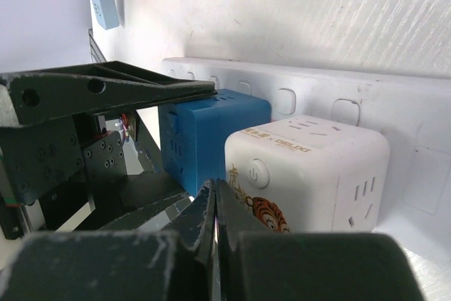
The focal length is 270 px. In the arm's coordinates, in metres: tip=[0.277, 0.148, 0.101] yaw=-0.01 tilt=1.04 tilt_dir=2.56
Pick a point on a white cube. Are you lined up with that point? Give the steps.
White cube: at (306, 168)
Going straight down, the gripper lands at: (316, 149)
Gap right in the picture ≈ 0.050 m (measured in the arm's xy plane; from this camera angle, the point appears left of the landing spot)
Gap up in the picture ≈ 0.027 m (measured in the arm's xy plane; from this camera angle, the point appears below the landing spot)
Picture right, in the arm's axes = (cos(yaw), sin(yaw)) = (cos(-0.01), sin(-0.01)) = (1.000, -0.010)
Picture up, in the arm's axes = (-sin(yaw), cos(yaw)) = (0.010, 1.000)
Move = gap right × picture right + gap up × picture up = 0.050 × (1.000, -0.010) + 0.027 × (0.010, 1.000) = (0.050, 0.026) m
Goal = tip + move = (0.277, 0.148) + (0.050, 0.026) = (0.327, 0.174) m
Length of the move = √(0.050² + 0.026²) = 0.056 m
Lined up (within 0.02 m)? 0.056 ≥ 0.02, so no
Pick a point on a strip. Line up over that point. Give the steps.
Strip: at (432, 123)
Going straight down, the gripper lands at: (316, 149)
Gap right in the picture ≈ 0.070 m
Gap up in the picture ≈ 0.041 m
Picture right, in the arm's axes = (cos(yaw), sin(yaw)) = (cos(-0.01), sin(-0.01)) = (1.000, -0.010)
Picture up, in the arm's axes = (-sin(yaw), cos(yaw)) = (0.010, 1.000)
Move = gap right × picture right + gap up × picture up = 0.070 × (1.000, -0.010) + 0.041 × (0.010, 1.000) = (0.070, 0.040) m
Goal = tip + move = (0.277, 0.148) + (0.070, 0.040) = (0.347, 0.188) m
Length of the move = √(0.070² + 0.040²) = 0.081 m
Lined up to begin with (within 0.02 m)? 0.081 ≥ 0.02, so no
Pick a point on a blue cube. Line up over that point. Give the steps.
Blue cube: at (217, 136)
Going straight down, the gripper lands at: (316, 149)
Gap right in the picture ≈ -0.022 m
Gap up in the picture ≈ 0.018 m
Picture right, in the arm's axes = (cos(yaw), sin(yaw)) = (cos(-0.01), sin(-0.01)) = (1.000, -0.010)
Picture up, in the arm's axes = (-sin(yaw), cos(yaw)) = (0.010, 1.000)
Move = gap right × picture right + gap up × picture up = -0.022 × (1.000, -0.010) + 0.018 × (0.010, 1.000) = (-0.022, 0.018) m
Goal = tip + move = (0.277, 0.148) + (-0.022, 0.018) = (0.255, 0.166) m
Length of the move = √((-0.022)² + 0.018²) = 0.028 m
Lined up to begin with (within 0.02 m)? 0.028 ≥ 0.02, so no
